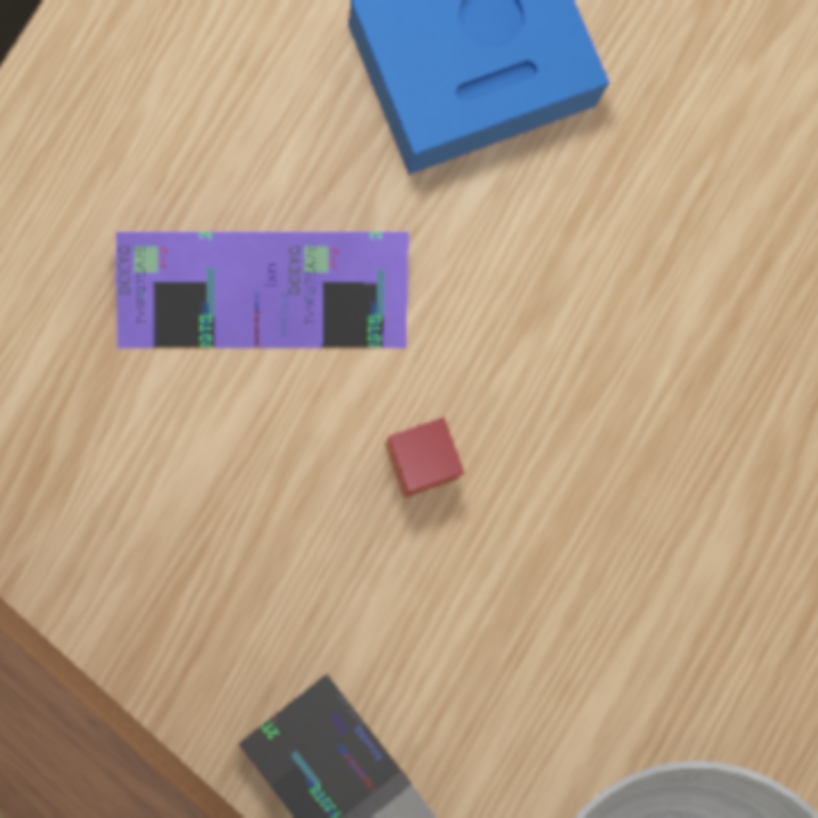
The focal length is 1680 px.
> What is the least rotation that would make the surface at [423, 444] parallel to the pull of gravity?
90 deg
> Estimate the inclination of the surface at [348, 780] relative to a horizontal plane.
0 deg
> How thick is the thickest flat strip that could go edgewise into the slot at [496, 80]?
0.4 inches
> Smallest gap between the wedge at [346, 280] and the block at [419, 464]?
1.8 inches
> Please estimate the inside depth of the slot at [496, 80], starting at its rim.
0.3 inches
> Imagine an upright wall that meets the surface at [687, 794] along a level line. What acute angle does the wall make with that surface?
35 deg
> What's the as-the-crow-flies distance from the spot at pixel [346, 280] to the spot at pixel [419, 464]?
4.4 inches
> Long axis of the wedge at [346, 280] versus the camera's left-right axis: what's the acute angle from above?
1 deg
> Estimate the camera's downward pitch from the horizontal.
80 deg
